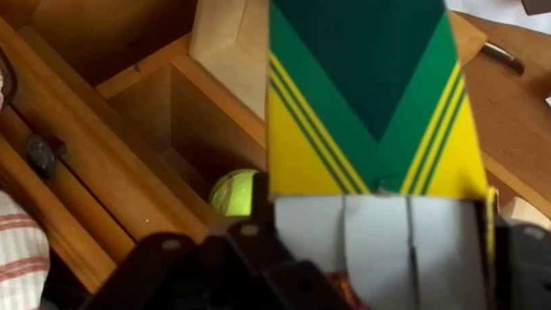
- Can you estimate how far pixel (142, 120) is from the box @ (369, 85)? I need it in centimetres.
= 36.9
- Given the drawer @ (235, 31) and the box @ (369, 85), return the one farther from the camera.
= drawer
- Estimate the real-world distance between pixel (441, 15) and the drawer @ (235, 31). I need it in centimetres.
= 34.1
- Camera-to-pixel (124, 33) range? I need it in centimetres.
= 53.2
